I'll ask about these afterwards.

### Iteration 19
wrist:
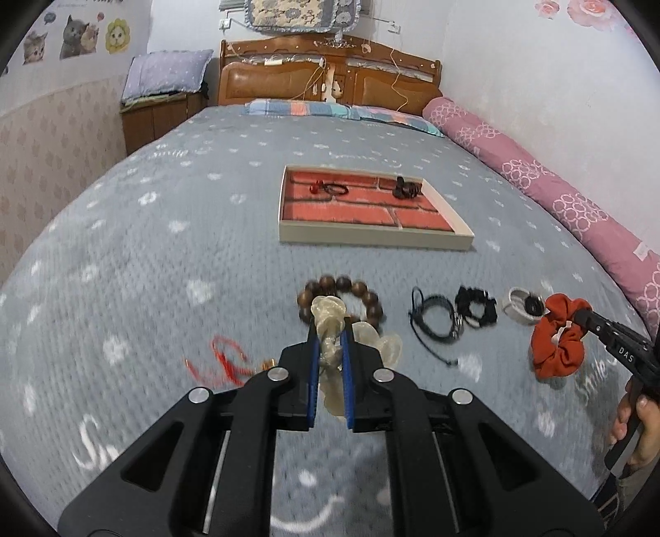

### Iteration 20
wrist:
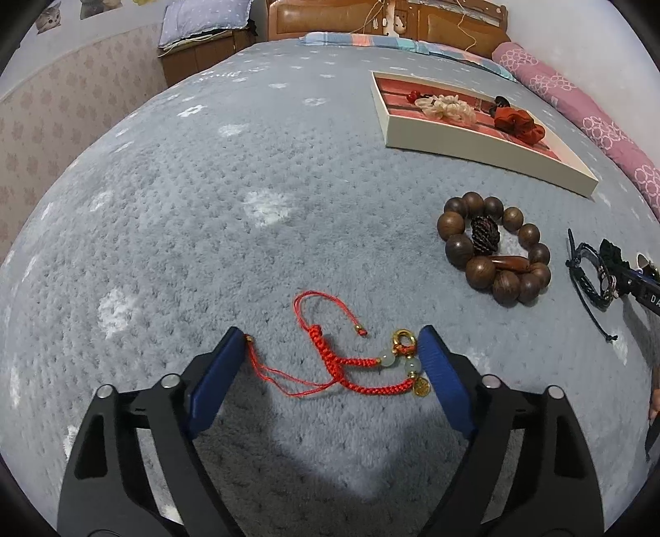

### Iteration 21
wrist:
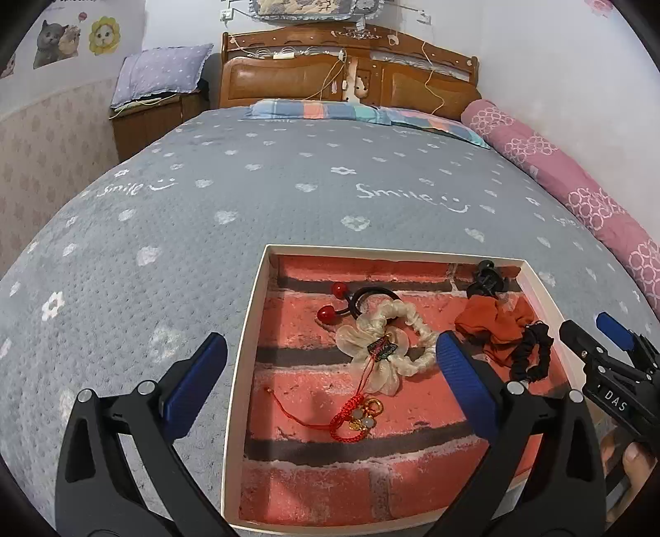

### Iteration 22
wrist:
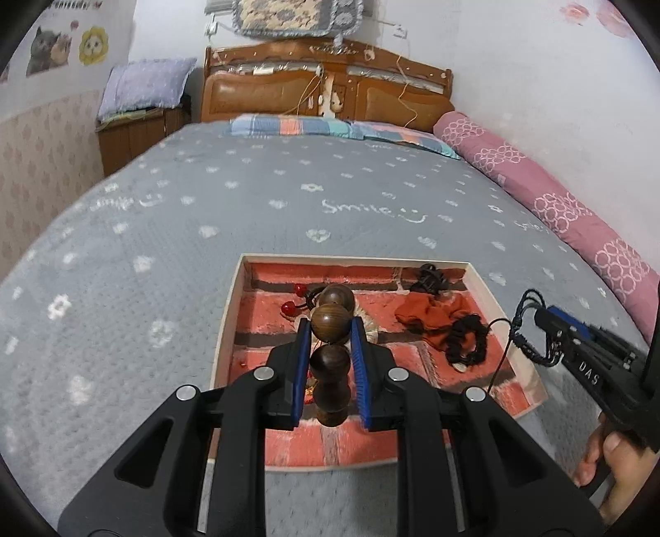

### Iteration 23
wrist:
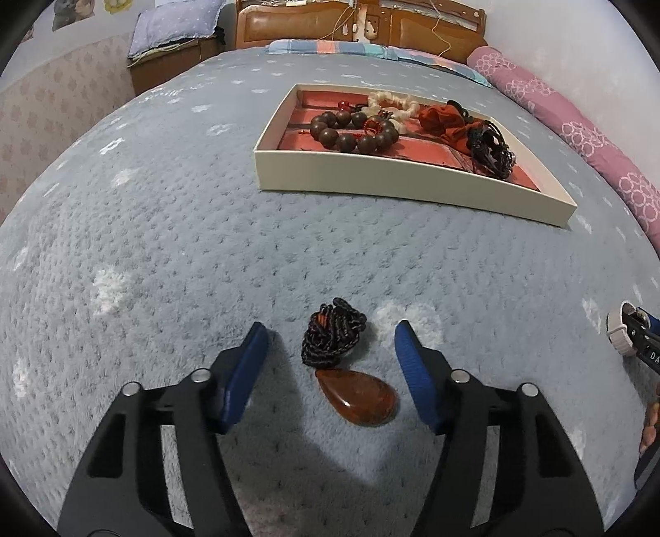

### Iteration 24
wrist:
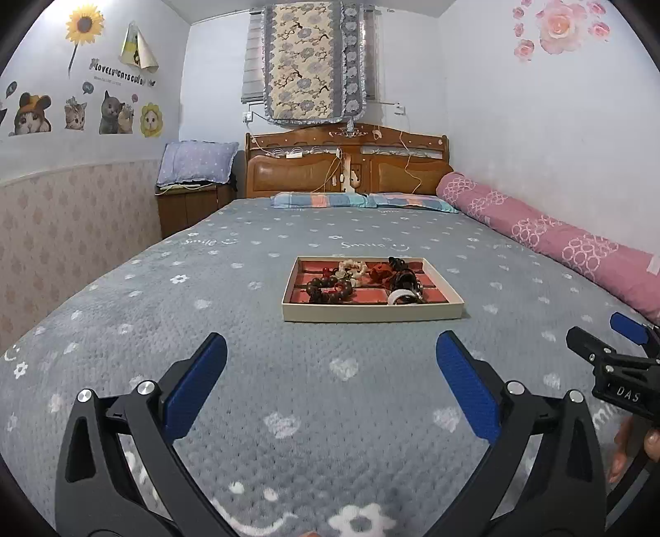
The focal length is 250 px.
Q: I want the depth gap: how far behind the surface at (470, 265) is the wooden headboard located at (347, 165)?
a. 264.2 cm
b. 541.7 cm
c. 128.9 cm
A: c
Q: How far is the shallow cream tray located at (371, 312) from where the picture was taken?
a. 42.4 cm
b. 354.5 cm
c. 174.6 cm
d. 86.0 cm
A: a
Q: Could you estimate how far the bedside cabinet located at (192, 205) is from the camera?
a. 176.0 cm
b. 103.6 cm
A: a
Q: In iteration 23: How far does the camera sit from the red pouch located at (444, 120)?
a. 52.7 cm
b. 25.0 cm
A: b
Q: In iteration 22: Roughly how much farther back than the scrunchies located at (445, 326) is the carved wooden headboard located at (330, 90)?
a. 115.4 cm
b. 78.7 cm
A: a
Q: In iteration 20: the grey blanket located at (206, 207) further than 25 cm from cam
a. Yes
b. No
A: b
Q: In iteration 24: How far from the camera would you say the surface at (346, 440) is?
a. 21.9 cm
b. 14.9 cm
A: a
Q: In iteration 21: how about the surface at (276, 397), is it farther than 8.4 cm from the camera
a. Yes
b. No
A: a
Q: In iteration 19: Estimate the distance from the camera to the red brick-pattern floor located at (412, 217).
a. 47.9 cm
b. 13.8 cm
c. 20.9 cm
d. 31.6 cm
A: a
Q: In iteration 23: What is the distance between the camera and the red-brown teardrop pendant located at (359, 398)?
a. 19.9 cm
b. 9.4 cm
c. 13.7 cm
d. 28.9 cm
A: b
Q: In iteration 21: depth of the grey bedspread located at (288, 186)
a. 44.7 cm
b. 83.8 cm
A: a
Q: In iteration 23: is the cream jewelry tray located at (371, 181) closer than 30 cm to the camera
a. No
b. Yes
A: b
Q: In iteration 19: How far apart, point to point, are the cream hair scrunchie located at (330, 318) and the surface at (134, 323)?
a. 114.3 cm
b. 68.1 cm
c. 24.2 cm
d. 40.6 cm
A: c
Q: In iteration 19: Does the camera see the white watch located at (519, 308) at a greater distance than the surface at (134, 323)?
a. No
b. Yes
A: b
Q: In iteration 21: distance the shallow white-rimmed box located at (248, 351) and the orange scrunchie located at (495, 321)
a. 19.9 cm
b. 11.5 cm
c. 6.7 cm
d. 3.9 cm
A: a
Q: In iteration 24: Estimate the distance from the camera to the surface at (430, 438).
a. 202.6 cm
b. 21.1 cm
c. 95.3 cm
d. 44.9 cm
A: b
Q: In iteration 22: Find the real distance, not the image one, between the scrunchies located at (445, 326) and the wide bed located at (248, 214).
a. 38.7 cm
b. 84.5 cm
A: a
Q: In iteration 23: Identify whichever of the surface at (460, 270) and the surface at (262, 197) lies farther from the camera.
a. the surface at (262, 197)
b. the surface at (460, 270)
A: a
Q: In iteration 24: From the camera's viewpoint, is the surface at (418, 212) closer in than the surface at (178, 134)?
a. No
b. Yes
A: b
